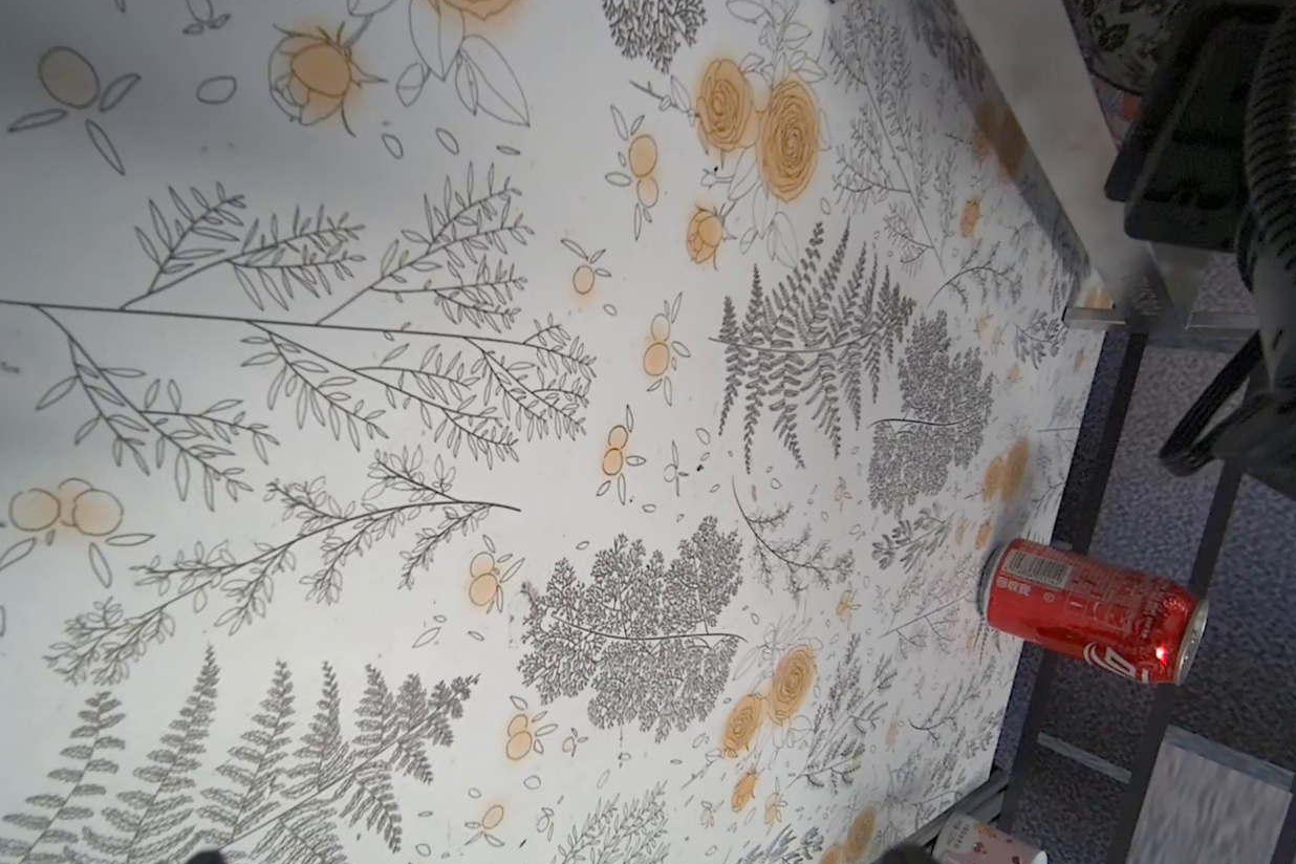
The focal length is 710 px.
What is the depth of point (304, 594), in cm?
18.1
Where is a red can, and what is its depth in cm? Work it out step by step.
Location: (1114, 617)
Edge pixels: (1076, 657), (1104, 563)
Apparent span = √((1104 − 1076)² + (657 − 563)²) = 98 px
True span ≈ 6.1 cm
Depth = focal length × true span / apparent span = 710 × 6.1 / 98 = 44.2 cm
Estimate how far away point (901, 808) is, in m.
0.51
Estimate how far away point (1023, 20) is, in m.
0.24
